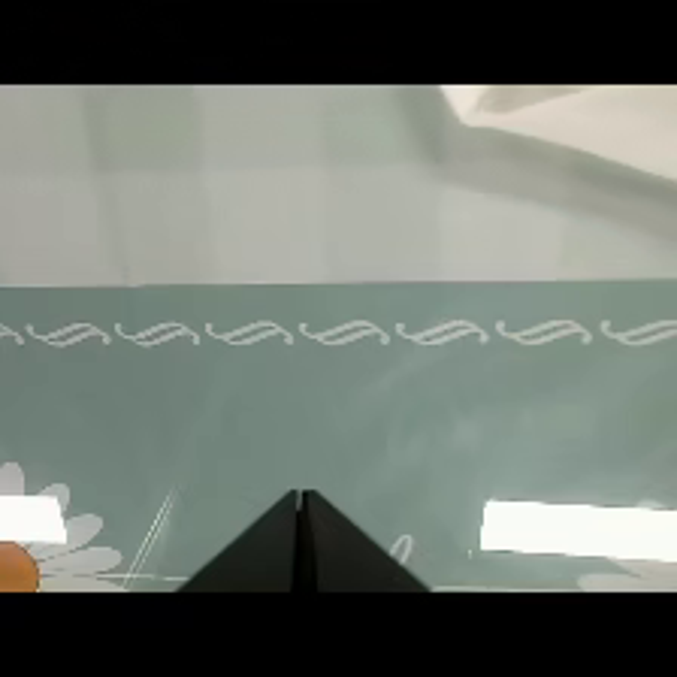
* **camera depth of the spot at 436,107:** 0.231 m
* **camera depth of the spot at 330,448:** 0.290 m
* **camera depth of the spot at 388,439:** 0.286 m
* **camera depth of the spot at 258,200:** 0.249 m
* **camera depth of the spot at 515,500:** 0.293 m
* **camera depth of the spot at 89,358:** 0.283 m
